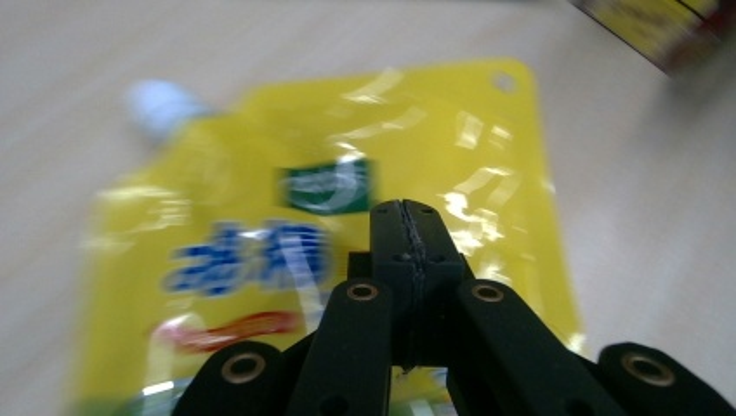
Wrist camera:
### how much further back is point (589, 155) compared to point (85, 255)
2.4 cm

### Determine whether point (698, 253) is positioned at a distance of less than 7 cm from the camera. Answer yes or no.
No

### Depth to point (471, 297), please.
6.9 cm

